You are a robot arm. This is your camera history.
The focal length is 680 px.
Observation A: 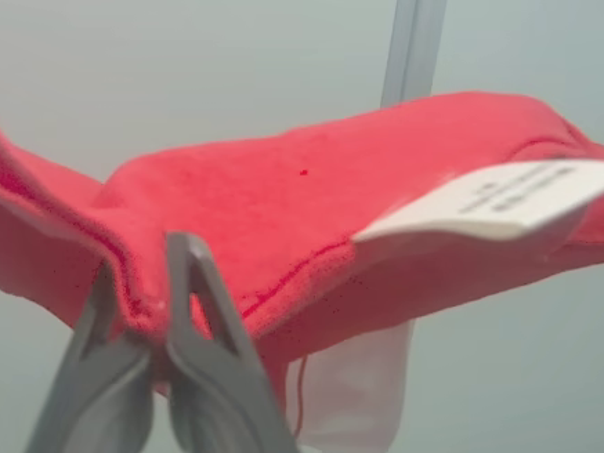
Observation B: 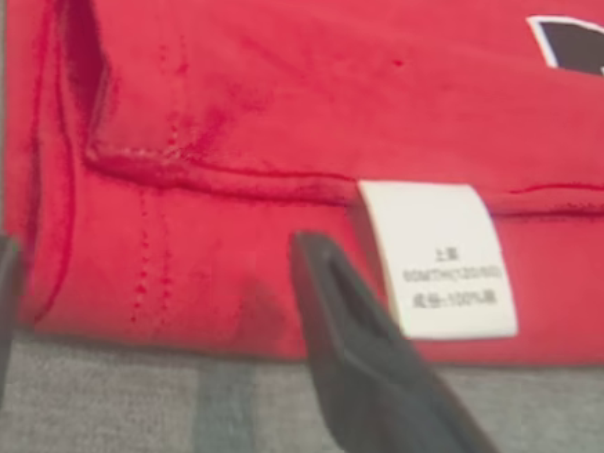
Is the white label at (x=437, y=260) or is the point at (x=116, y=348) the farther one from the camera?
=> the white label at (x=437, y=260)
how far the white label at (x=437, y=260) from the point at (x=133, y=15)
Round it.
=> ~7 cm
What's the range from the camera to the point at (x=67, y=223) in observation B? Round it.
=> ~11 cm
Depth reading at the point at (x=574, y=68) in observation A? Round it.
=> ~72 cm
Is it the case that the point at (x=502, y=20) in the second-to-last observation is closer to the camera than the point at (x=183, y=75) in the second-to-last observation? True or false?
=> false
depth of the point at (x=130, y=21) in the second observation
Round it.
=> ~11 cm
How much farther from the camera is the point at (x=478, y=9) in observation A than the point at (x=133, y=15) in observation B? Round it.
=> 51 cm
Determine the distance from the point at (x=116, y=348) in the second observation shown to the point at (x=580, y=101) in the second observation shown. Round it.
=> ~12 cm
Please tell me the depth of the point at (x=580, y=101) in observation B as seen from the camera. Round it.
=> ~17 cm
